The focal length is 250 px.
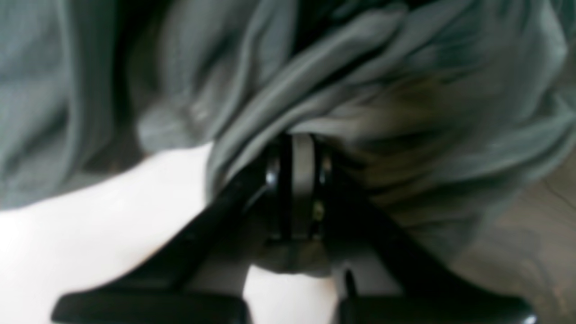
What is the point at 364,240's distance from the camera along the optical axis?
0.07m

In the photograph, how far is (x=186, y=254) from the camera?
0.06 m

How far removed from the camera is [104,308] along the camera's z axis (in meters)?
0.04

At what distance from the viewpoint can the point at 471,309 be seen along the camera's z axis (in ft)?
0.14

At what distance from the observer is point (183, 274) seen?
0.169 feet

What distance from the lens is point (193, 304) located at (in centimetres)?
4.0
